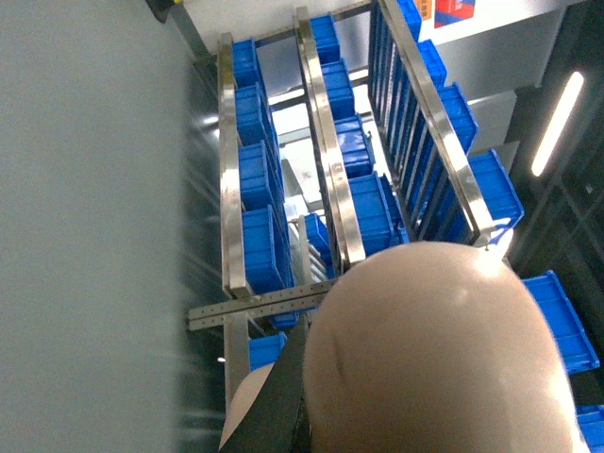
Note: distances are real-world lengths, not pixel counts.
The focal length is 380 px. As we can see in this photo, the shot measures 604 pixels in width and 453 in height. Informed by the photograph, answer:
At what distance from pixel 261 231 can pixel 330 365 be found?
1.805 metres

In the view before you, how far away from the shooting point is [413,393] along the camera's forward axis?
63 mm

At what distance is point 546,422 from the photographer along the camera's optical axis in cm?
6.2

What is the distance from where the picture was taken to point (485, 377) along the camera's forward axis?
2.47 inches

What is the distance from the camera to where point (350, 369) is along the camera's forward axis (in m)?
0.070

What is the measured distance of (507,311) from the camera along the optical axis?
0.223ft

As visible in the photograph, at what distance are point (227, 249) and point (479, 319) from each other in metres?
1.779

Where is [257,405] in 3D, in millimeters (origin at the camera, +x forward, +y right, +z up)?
(78, -11, -35)

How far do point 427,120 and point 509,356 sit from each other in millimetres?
2017

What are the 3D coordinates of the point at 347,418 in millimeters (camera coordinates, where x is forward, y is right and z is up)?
(68, 7, -33)

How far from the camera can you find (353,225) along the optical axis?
167.0 centimetres

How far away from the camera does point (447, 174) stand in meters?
1.767

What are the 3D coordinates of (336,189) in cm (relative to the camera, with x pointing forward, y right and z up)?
(176.6, 12.0, 22.4)

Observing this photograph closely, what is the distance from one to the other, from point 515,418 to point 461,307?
19mm

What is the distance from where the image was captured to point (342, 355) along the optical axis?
72mm

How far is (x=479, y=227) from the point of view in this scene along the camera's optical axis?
1567 millimetres
